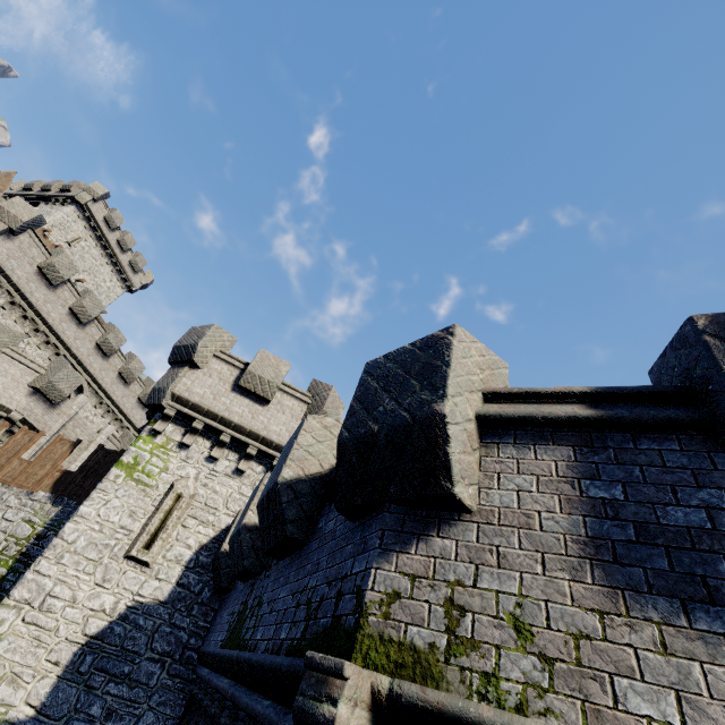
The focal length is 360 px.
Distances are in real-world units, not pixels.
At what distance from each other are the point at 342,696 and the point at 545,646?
1.24 metres

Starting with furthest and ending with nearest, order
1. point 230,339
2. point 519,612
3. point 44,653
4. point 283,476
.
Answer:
point 230,339 → point 44,653 → point 283,476 → point 519,612

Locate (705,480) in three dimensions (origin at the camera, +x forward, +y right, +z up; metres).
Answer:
(2.57, 2.43, -0.84)

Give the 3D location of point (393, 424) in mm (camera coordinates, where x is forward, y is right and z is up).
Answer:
(3406, 293, -580)

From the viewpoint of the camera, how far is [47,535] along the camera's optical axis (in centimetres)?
1162

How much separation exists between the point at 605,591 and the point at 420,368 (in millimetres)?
2207

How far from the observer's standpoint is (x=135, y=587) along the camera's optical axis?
9.57m

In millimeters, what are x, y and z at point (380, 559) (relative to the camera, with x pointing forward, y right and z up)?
(2848, 138, -1544)

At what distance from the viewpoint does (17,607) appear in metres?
8.49

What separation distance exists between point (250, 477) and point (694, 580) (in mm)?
12044

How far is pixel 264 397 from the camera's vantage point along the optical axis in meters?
13.5

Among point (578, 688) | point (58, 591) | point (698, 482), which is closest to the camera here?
point (578, 688)

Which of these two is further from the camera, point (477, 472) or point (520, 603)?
point (477, 472)

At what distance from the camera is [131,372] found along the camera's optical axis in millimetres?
28547

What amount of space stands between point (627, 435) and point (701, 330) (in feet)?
3.51

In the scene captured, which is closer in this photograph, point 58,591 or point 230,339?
point 58,591

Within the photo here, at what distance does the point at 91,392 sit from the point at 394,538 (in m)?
30.9

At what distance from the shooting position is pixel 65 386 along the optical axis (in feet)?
64.3

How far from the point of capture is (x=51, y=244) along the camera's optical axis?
33.2 m

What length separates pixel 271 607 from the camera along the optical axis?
494 cm

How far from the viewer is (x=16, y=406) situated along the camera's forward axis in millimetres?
18094

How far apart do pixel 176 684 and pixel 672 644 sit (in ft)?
37.0

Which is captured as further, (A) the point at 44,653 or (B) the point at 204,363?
(B) the point at 204,363
